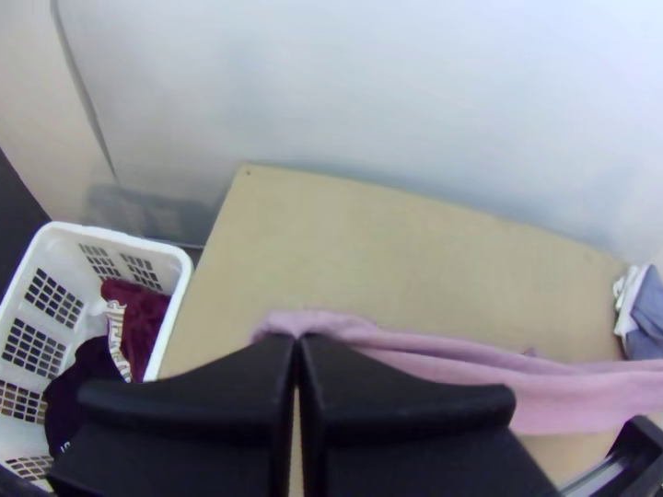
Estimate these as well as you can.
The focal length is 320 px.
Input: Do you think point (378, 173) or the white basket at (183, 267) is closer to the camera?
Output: Of point (378, 173) and the white basket at (183, 267), the camera is closer to the white basket at (183, 267).
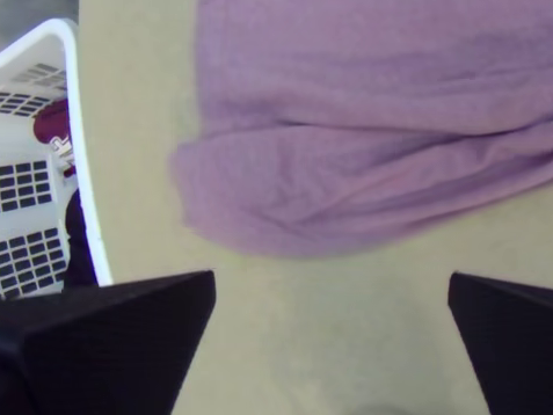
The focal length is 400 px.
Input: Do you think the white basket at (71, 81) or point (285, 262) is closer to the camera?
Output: Of the white basket at (71, 81) and point (285, 262), the camera is closer to point (285, 262).
